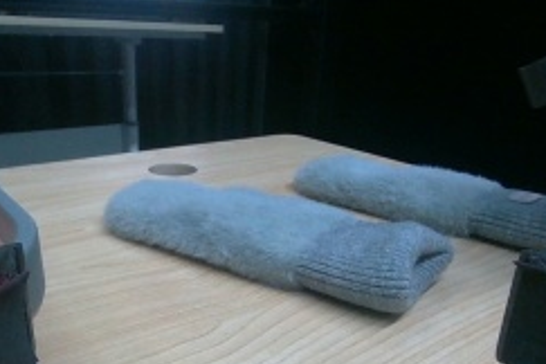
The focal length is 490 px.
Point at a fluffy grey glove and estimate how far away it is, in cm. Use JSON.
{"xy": [284, 241], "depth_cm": 28.1}
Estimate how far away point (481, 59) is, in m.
0.697
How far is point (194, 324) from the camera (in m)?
0.242
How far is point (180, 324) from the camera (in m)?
0.242
